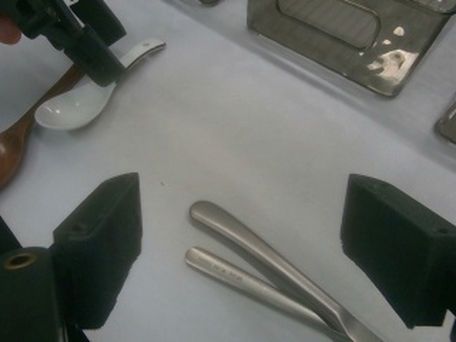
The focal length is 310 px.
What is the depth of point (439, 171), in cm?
21.5
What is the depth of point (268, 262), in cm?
18.8
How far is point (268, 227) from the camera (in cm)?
20.4
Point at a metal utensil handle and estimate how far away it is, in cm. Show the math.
Position in the image: (200, 260)
Edge pixels: (186, 252), (326, 324)
Apparent span = sqrt((326 - 186)^2 + (324 - 252)^2) = 157 px
Real span ≈ 8.9 cm
Depth = focal length * real span / apparent span = 310 * 8.9 / 157 = 17.6 cm
